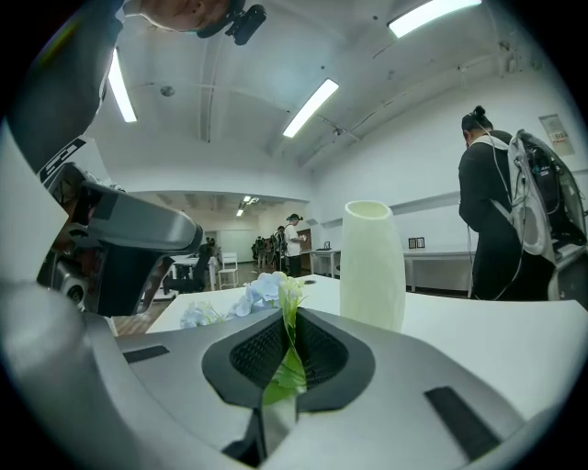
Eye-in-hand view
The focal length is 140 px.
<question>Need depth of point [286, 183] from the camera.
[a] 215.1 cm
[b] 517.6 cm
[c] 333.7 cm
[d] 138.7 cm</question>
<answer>[c]</answer>
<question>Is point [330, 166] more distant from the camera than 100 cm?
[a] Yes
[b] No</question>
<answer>[a]</answer>
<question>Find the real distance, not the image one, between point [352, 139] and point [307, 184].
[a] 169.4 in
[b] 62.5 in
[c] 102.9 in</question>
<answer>[b]</answer>
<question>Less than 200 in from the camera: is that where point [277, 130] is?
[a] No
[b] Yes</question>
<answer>[b]</answer>
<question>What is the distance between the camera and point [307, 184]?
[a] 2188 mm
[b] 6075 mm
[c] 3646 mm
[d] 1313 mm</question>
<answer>[c]</answer>
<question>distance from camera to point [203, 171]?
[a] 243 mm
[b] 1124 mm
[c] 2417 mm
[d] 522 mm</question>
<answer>[c]</answer>
